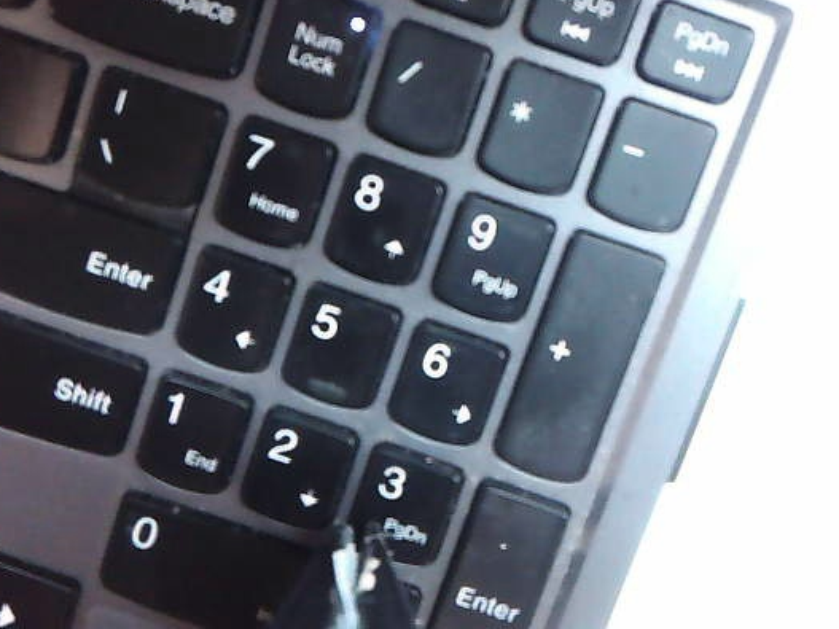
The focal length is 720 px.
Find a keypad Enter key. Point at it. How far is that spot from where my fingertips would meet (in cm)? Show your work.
Where the fingertips would meet: pixel (350, 526), depth ≈ 9.6 cm
Keypad Enter key: pixel (497, 572), depth ≈ 10.4 cm
Forward = object depth − fingertip depth = 10.4 − 9.6 = 0.8 cm
Right of the fingertips ≈ 2.0 cm
Down from the fingertips ≈ 1.0 cm
Distance = √(forward² + right² + down²) = √(0.8² + 2.0² + 1.0²) = 2.4 cm
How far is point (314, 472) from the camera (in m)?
0.10
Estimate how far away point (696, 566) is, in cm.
12.4
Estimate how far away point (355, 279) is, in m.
0.10
